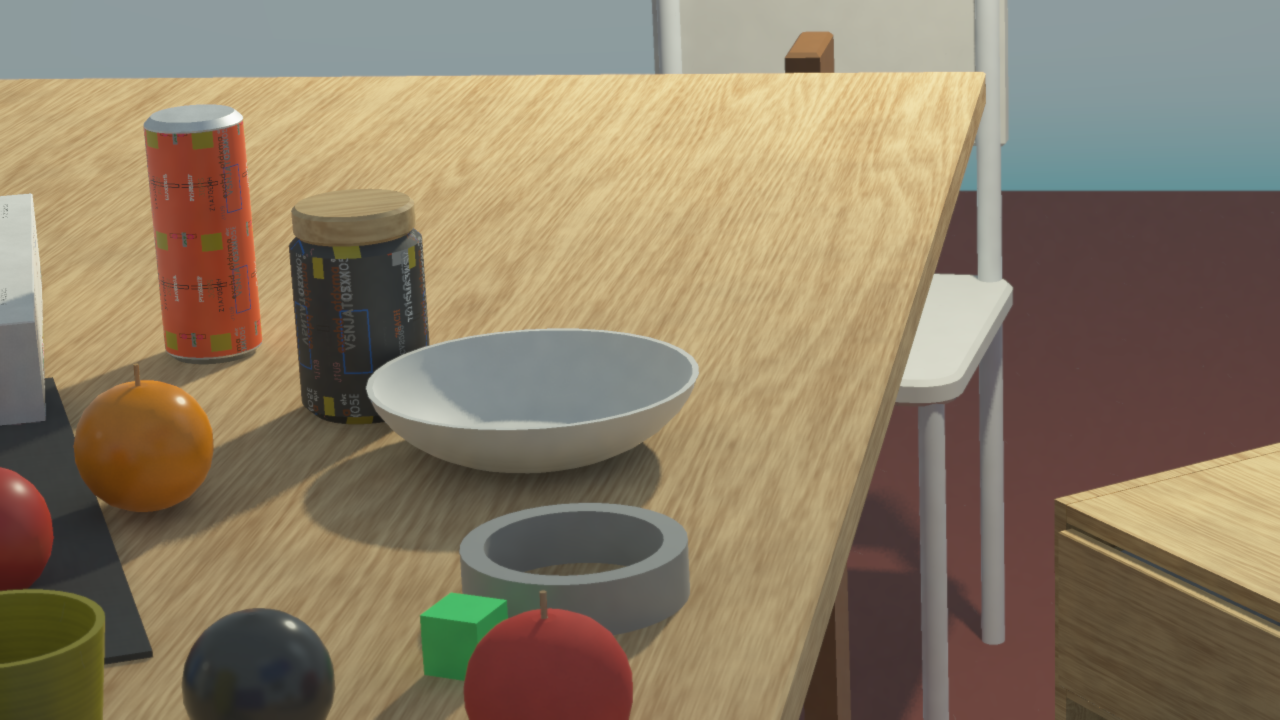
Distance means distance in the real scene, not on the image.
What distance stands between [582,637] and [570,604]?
5.19 inches

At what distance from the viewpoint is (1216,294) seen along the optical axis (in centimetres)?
493.3

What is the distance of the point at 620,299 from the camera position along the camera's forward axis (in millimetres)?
1654

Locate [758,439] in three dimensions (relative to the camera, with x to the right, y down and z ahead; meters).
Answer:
(0.058, 0.039, 1.407)

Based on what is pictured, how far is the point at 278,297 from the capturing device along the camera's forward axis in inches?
66.56

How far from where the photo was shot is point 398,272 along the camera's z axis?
1.44 meters

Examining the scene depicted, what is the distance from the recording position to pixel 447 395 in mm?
1445

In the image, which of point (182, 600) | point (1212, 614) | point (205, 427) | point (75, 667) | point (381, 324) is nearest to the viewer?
point (75, 667)

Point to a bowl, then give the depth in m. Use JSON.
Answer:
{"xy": [533, 397], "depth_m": 1.457}

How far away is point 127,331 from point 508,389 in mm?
287

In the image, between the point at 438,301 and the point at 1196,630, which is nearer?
the point at 438,301

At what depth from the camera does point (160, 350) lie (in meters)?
1.60

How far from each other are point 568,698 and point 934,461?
2076 millimetres

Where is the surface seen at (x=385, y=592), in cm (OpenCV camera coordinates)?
(-10.9, 9.9, 123.6)

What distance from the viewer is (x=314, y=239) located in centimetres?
143.0

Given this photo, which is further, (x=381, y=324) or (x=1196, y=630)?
(x=1196, y=630)

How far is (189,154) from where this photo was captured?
5.019 ft

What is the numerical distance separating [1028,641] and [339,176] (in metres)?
1.77
